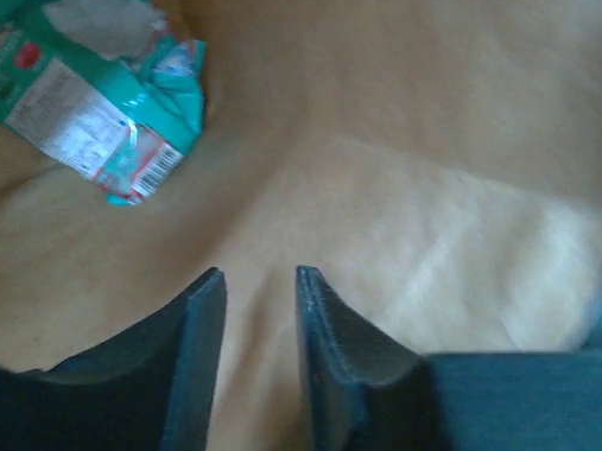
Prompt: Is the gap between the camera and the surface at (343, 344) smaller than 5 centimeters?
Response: nope

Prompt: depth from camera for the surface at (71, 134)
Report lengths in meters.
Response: Its depth is about 0.273 meters.

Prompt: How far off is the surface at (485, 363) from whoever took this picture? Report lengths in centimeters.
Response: Roughly 3.4 centimeters from the viewpoint.

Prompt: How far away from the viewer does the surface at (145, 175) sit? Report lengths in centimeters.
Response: I'd say 29.0 centimeters.

